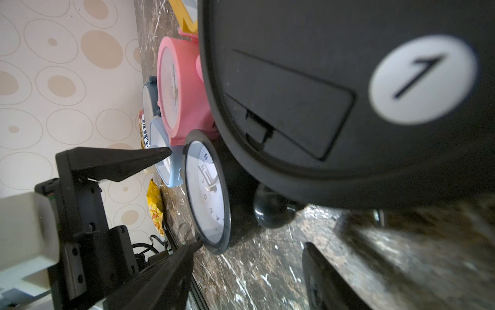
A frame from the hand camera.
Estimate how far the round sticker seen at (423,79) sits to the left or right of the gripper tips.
3.0 cm to the right

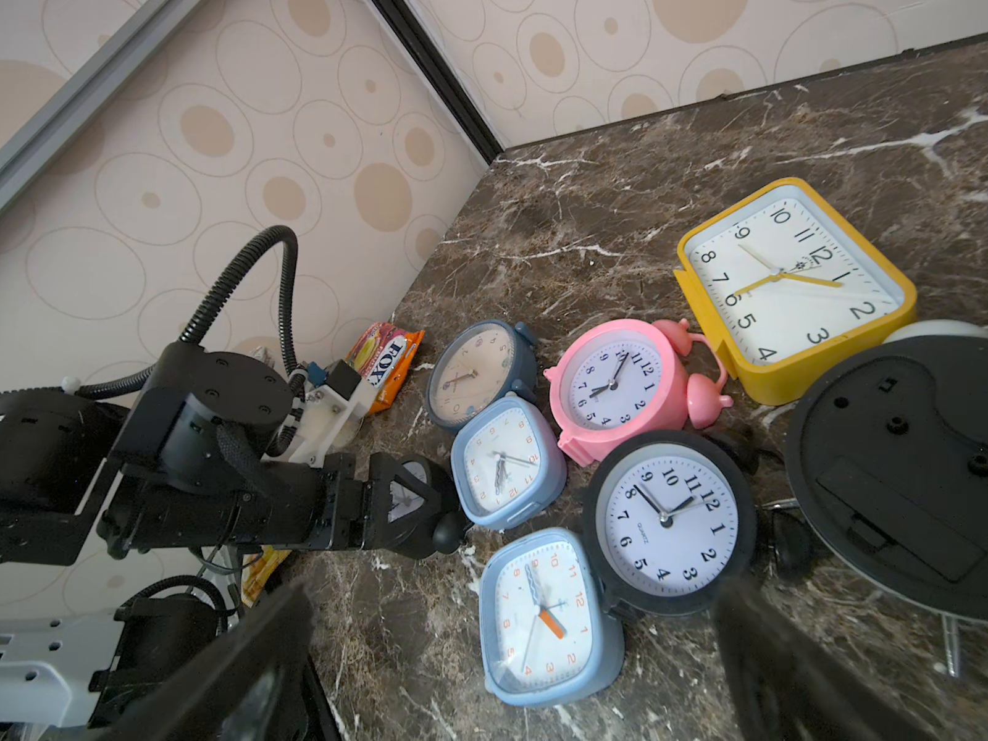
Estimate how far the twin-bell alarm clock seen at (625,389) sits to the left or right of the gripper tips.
8.8 cm to the right

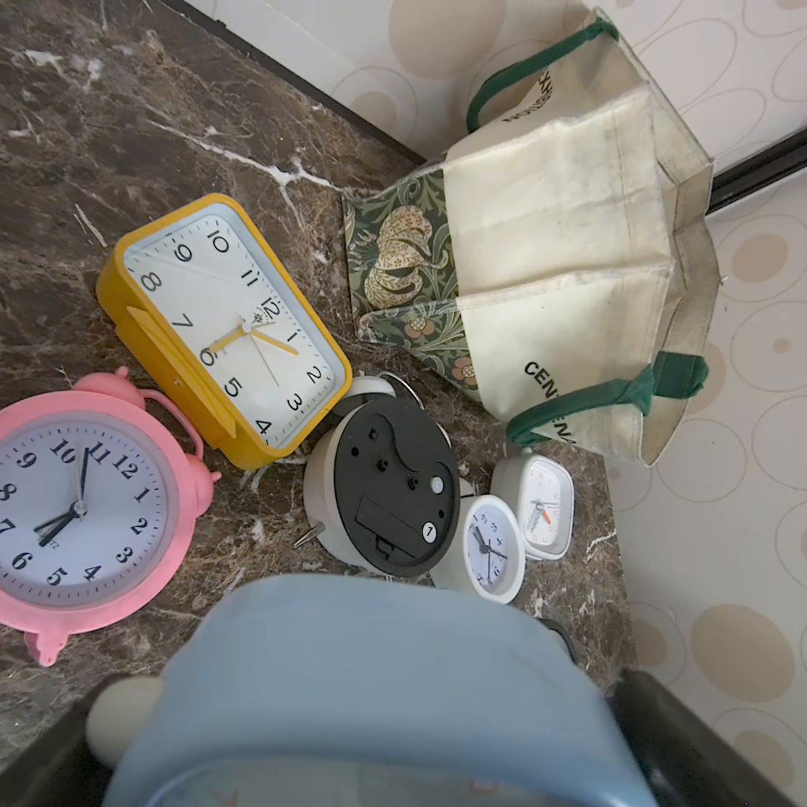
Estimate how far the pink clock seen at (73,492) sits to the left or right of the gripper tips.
14.5 cm to the left

